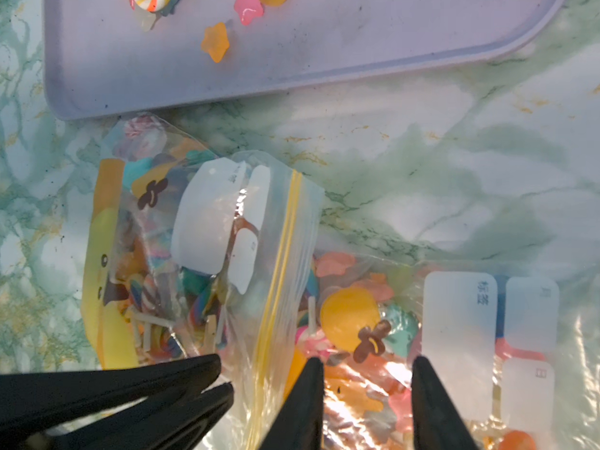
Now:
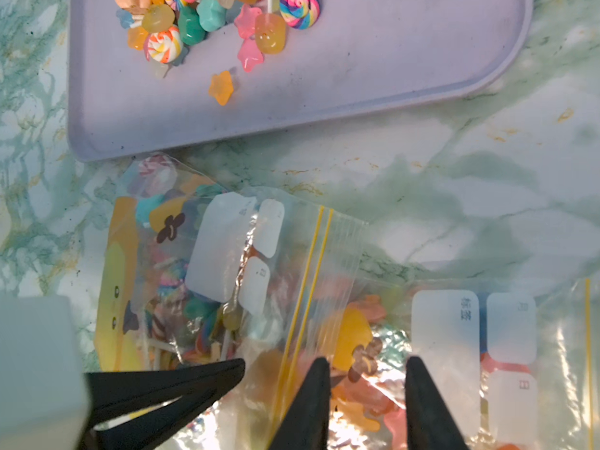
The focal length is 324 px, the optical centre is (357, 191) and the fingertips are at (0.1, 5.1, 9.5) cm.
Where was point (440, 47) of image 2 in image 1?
[466, 3]
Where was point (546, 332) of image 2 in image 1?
[567, 320]
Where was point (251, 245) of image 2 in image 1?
[241, 215]
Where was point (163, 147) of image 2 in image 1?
[151, 107]
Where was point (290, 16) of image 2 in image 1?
out of view
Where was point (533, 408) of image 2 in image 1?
[549, 397]
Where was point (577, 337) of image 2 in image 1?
out of view
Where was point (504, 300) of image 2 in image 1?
[525, 284]
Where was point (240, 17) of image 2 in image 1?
out of view
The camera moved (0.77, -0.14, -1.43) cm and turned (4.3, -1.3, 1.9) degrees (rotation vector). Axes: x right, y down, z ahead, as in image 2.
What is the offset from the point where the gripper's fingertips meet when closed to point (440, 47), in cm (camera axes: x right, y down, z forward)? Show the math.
Same point in image 1: (466, 3)
Lens distortion: small
With the camera's turn undone = (466, 3) rotated by (-4.3, 1.3, -1.9) degrees = (464, 29)
Shift in x = 464 - 440 = 24 px
Pixels from centre = 464 - 357 = 107 px
Depth = (focal length × move right - pixels from centre × move ahead) / shift = (324 × 0.77 - 107 × (-1.43)) / 24 = (249.48 - (-153.01)) / 24 = 402.49 / 24 = 16.8 cm
Right of the camera ≈ 4.3 cm
Down from the camera ≈ -7.0 cm
Offset = (right, down, depth) - fingertips = (4.3, -7.0, 16.8) - (0.1, 5.1, 9.5) = (4.2, -12.1, 7.3) cm
Between the fingers? no
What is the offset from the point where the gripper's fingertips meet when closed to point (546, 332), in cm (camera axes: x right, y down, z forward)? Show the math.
Same point in image 1: (567, 320)
Lens distortion: small
With the camera's turn undone = (567, 320) rotated by (-4.3, 1.3, -1.9) degrees = (590, 344)
Shift in x = 590 - 546 = 44 px
Pixels from centre = 590 - 357 = 233 px
Depth = (focal length × move right - pixels from centre × move ahead) / shift = (324 × 0.77 - 233 × (-1.43)) / 44 = (249.48 - (-333.19)) / 44 = 582.67 / 44 = 13.2 cm
Right of the camera ≈ 7.7 cm
Down from the camera ≈ 5.4 cm
Offset = (right, down, depth) - fingertips = (7.7, 5.4, 13.2) - (0.1, 5.1, 9.5) = (7.6, 0.3, 3.7) cm
Between the fingers? no
